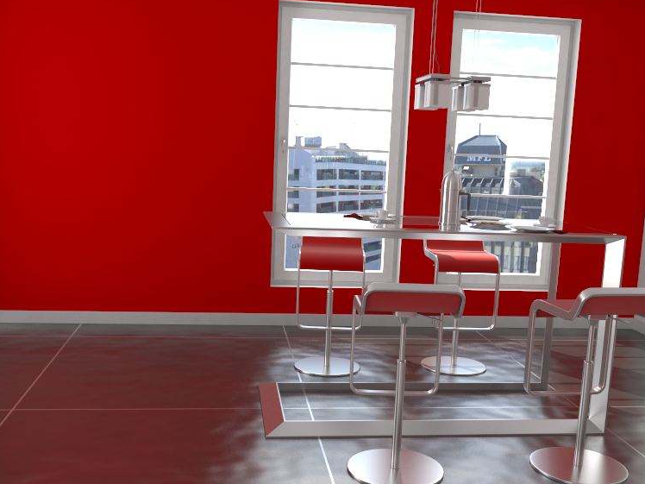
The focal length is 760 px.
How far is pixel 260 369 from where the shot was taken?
4673 mm

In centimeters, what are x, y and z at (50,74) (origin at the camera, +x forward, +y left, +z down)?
(545, 191, -117)

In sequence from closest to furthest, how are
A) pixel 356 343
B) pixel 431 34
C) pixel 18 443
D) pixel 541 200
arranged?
pixel 18 443, pixel 356 343, pixel 431 34, pixel 541 200

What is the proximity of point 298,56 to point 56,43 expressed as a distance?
172 cm

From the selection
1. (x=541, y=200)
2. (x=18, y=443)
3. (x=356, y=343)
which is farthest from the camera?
(x=541, y=200)

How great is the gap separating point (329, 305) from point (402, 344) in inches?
61.6

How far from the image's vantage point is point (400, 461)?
10.9 feet

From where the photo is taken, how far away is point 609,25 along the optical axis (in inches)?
233

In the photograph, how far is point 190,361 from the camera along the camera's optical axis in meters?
4.78

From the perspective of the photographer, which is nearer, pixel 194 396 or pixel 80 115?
pixel 194 396

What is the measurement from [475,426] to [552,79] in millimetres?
3330

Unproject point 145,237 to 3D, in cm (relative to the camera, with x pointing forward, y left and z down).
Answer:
(567, 131, -3)

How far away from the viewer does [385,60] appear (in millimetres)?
5851

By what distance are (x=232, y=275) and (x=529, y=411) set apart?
101 inches

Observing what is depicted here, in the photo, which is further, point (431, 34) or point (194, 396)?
point (431, 34)

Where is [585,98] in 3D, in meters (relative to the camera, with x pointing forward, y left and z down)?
(5.96, -2.03, -1.11)

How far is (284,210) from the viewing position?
588 centimetres

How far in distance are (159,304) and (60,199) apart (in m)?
1.04

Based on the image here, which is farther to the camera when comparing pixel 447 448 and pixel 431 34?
pixel 431 34

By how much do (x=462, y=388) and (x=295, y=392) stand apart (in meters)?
0.98

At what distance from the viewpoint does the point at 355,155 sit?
233 inches

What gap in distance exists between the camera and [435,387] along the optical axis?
338 cm

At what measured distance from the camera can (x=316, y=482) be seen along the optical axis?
310 cm
